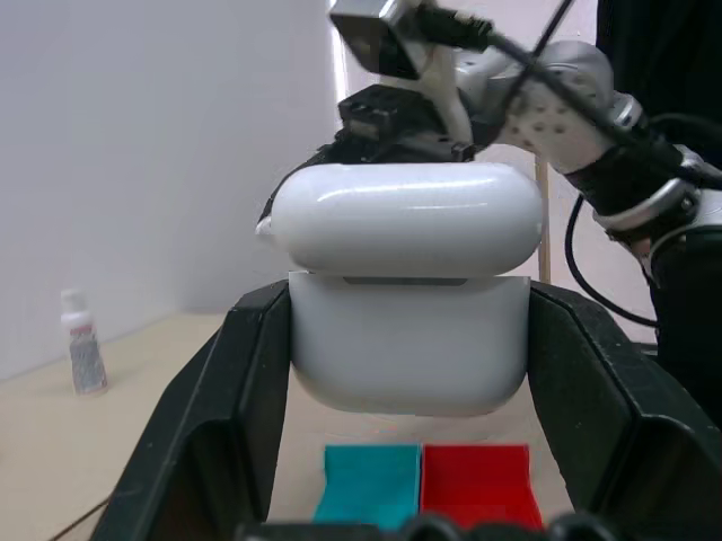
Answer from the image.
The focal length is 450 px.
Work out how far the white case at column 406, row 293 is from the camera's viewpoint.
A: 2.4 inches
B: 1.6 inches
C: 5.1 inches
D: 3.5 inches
D
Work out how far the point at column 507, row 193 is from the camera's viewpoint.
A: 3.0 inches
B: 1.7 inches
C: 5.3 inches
A
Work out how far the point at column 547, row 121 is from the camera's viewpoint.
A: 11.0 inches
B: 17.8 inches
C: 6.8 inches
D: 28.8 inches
A
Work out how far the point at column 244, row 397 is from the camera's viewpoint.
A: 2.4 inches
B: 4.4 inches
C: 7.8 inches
A
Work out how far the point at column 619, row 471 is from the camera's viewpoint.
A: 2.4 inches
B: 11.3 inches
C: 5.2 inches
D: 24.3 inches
A
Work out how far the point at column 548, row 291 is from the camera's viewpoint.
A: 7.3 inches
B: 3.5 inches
B
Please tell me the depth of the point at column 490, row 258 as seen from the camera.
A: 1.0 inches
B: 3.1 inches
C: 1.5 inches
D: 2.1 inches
B
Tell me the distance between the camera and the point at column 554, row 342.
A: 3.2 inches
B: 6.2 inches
A
